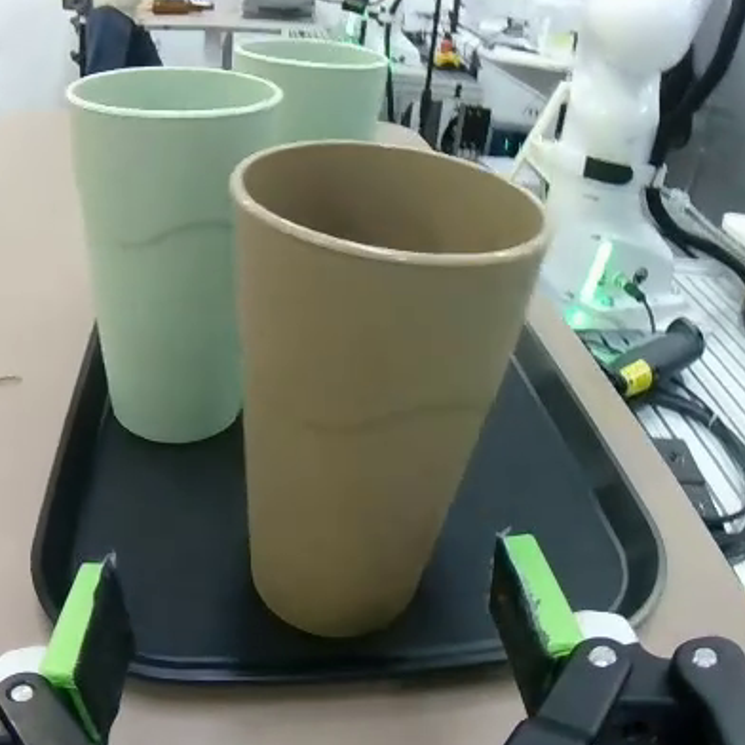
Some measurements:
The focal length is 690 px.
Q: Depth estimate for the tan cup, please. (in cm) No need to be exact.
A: 17 centimeters
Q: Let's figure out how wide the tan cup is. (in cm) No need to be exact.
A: 7 centimeters
